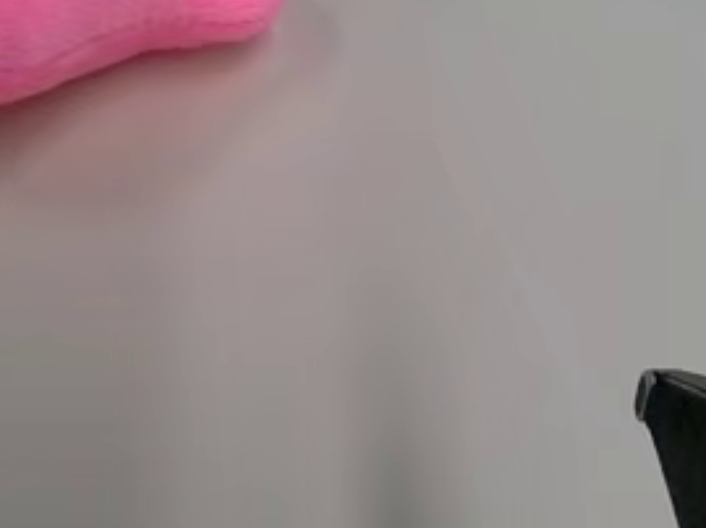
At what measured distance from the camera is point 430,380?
17.7cm

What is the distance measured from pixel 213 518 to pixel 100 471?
0.76 inches

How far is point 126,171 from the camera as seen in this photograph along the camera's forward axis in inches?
7.62

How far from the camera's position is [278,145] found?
20.2 cm

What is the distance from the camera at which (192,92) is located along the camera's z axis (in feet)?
0.68

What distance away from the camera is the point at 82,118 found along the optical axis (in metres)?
0.20

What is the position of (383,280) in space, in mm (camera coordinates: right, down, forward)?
(5, 3, 188)

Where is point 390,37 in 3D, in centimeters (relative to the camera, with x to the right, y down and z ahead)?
(0.7, -4.7, 22.2)

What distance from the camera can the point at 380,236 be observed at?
19.3cm

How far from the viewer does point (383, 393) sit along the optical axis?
0.17m

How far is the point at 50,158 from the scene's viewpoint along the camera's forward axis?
19.3cm

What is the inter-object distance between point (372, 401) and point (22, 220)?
0.07 metres

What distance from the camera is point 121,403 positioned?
16.7 cm

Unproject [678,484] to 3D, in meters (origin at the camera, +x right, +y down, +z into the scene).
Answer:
(0.030, 0.021, 0.098)
